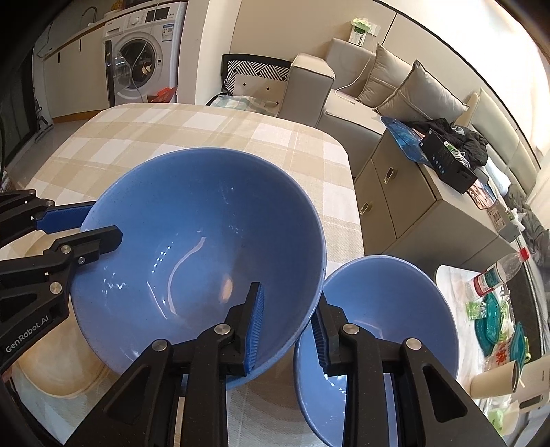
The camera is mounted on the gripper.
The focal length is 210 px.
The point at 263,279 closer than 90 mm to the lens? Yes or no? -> no
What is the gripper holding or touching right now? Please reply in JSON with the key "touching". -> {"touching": "tilted blue bowl"}
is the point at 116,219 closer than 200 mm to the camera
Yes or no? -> yes
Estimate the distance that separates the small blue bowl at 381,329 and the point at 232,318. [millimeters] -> 175
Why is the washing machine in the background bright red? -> It isn't red; it's white.
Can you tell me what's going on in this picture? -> Black gripper fingers reach over a table with a checked cloth and blue bowls, one of them tilted on its side, in a room with a sofa, cushions and a washing machine.
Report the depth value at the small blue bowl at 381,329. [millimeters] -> 192
